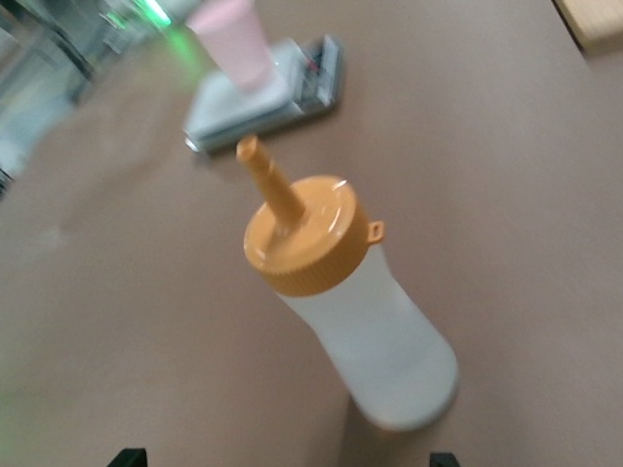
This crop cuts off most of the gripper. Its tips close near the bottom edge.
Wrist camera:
Prompt: From the jaws, how far left or right is the bottle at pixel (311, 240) (cm)?
Response: 0.6 cm right

Prompt: To have my jaws aim straight at the orange nozzle, which way in my camera view: up or down?
Options: down | up
Response: up

Prompt: in the cam frame, jaws up or down toward the bottle
Options: down | up
Response: up

Prompt: How far do I shift left or right to line up with the orange nozzle (cm)?
Response: 0.6 cm left

